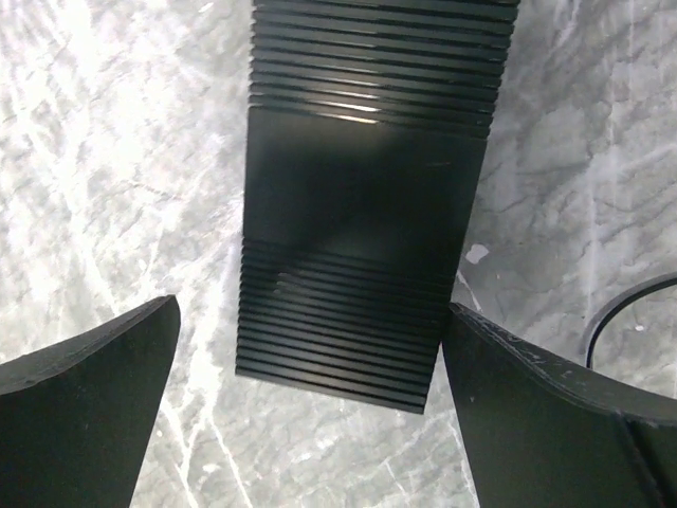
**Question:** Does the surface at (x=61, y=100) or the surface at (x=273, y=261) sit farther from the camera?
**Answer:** the surface at (x=61, y=100)

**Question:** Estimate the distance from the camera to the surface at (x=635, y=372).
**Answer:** 161 mm

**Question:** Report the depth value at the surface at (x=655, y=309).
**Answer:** 153 mm

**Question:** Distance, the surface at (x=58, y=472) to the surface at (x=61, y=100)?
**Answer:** 133 mm

